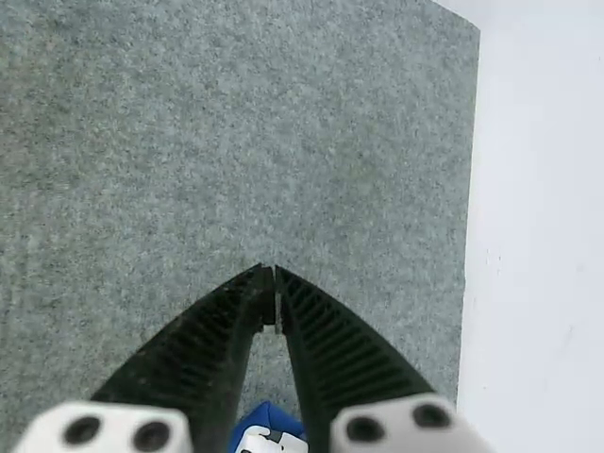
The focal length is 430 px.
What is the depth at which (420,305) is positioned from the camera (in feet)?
1.327

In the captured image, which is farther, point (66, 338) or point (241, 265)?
point (241, 265)

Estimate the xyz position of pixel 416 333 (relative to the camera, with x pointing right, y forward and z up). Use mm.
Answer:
(112, 400, -106)

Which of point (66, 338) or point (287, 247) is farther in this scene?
point (287, 247)

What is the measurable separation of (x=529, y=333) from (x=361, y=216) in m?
0.190

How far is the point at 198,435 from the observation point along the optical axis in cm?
7.7

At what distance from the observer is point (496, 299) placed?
1.388 ft

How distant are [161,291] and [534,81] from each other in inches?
15.24

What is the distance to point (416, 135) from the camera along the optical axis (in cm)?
41.8

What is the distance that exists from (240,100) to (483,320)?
1.035ft

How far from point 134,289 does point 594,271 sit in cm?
36.7

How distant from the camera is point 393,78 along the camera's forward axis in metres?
0.410

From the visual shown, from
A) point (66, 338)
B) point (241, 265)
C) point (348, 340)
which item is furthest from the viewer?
point (241, 265)

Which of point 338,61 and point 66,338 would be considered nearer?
point 66,338

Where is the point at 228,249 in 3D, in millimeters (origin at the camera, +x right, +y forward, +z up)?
(-52, 330, -23)

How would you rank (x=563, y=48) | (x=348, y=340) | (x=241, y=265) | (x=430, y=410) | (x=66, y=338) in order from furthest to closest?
(x=563, y=48), (x=241, y=265), (x=66, y=338), (x=348, y=340), (x=430, y=410)

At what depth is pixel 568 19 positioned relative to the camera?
1.285 ft

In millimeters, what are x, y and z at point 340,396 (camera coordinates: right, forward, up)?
(9, 86, -35)

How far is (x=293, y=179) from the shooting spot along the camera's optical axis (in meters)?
0.358

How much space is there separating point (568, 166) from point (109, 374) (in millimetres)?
407

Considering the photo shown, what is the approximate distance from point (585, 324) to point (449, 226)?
13.9cm

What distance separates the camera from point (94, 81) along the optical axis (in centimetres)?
29.8

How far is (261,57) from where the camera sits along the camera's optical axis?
0.353m
